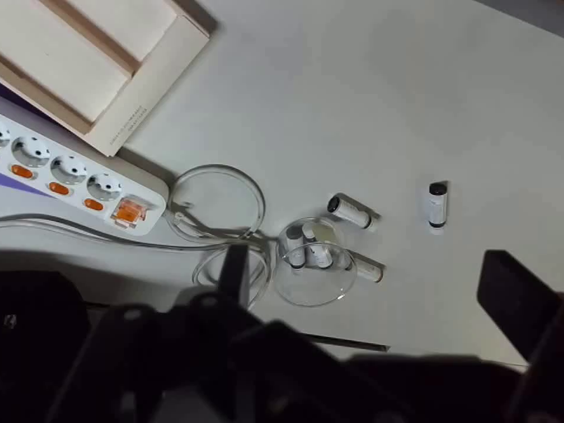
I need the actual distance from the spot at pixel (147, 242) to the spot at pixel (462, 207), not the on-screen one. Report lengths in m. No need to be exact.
0.50m
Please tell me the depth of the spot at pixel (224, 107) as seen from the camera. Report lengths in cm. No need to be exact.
54cm
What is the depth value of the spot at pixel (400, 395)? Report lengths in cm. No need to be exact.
8cm
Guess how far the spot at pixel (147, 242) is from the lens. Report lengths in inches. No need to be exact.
26in
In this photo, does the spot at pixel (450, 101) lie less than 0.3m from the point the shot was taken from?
no
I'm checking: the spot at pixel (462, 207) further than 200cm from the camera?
no
